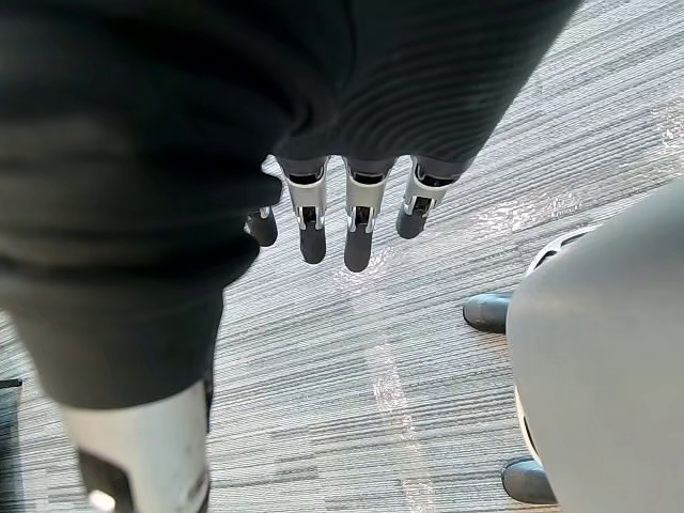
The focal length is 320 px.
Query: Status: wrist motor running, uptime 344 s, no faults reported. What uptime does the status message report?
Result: The reported uptime is 344 s.
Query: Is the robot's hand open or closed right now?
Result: The hand looks open, with its fingers extended.
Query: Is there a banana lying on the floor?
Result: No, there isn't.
Query: Work out whether the point at <45, 472> or the point at <476, 464> is the more distant one. Use a full sentence.
Result: When the point at <45, 472> and the point at <476, 464> are compared by camera distance, the farther is the point at <45, 472>.
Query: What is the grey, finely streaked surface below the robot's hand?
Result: A carpeted floor.
Query: How much farther than the point at <513, 255> is the grey striped carpet at <353, 362> from the camera? Use a full sentence.
Result: Measured from the camera, the grey striped carpet at <353, 362> sits behind the point at <513, 255> by 8.9 centimetres.
